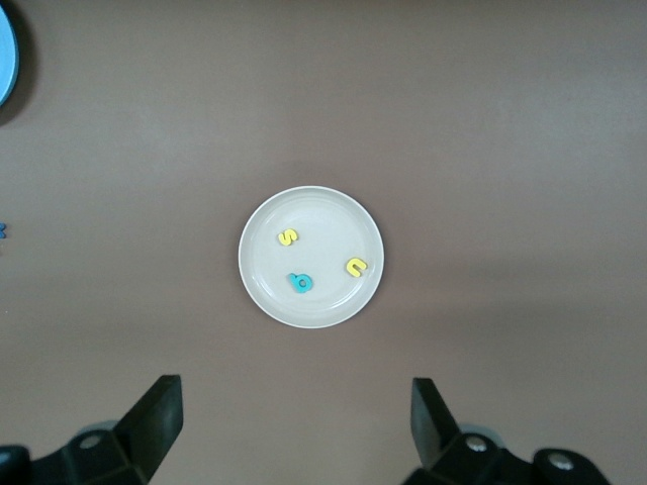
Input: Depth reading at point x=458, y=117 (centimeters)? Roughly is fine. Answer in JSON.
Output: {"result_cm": 53}
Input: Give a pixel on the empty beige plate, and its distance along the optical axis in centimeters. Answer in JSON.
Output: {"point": null, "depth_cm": null}
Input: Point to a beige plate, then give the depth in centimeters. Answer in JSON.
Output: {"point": [324, 303], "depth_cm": 56}
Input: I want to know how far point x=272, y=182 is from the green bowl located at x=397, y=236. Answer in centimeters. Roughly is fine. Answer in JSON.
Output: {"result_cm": null}
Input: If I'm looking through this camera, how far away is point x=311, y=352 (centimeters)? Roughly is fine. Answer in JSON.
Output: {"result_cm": 58}
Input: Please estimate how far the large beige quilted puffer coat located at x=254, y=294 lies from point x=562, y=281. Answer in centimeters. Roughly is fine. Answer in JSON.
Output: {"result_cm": null}
